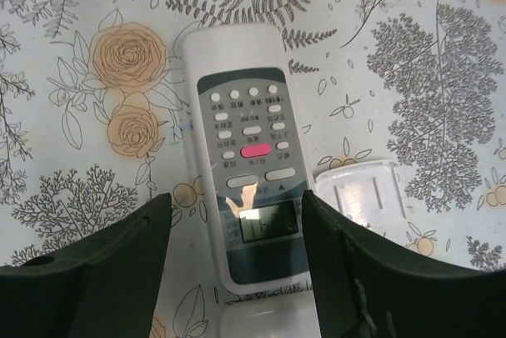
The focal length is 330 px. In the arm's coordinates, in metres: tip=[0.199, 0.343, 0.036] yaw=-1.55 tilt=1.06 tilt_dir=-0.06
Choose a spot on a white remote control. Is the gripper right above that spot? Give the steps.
White remote control: at (257, 176)
Going straight down, the gripper lands at: (235, 201)
Gap right in the picture ≈ 0.010 m
Gap up in the picture ≈ 0.013 m
Picture right, in the arm's axes = (cos(yaw), sin(yaw)) = (cos(-1.55), sin(-1.55)) = (0.021, -1.000)
Picture up, in the arm's axes = (-sin(yaw), cos(yaw)) = (1.000, 0.021)
Move = gap right · picture right + gap up · picture up = 0.010 · (0.021, -1.000) + 0.013 · (1.000, 0.021) = (0.013, -0.010) m
Target = tip + move = (0.199, 0.343) + (0.013, -0.010) = (0.212, 0.333) m
Length of the move = √(0.013² + (-0.010)²) = 0.016 m
Lined up (within 0.02 m)? 0.016 < 0.02, so yes
